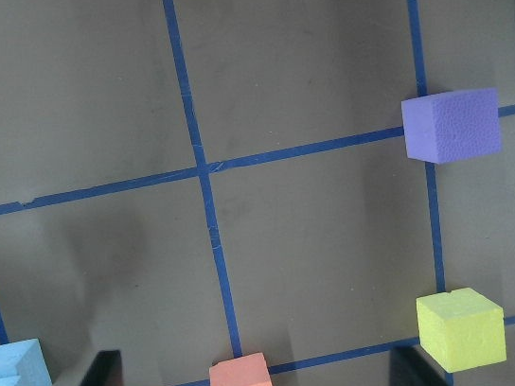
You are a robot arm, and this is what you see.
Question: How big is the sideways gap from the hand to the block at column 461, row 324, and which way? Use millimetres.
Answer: Roughly 225 mm to the right.

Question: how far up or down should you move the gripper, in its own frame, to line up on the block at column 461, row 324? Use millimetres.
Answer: Move the gripper 96 mm down.

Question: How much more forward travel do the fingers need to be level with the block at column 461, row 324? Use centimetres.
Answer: Around 26.6 cm to go.

